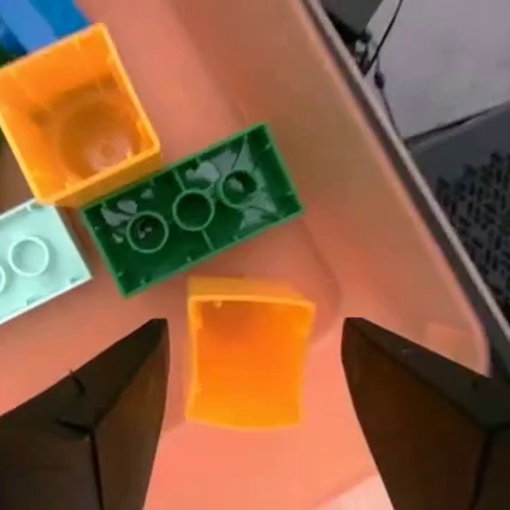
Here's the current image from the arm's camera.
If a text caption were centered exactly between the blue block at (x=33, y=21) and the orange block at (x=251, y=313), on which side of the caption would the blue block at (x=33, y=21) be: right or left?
left
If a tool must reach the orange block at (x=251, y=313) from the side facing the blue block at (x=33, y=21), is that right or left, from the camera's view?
left
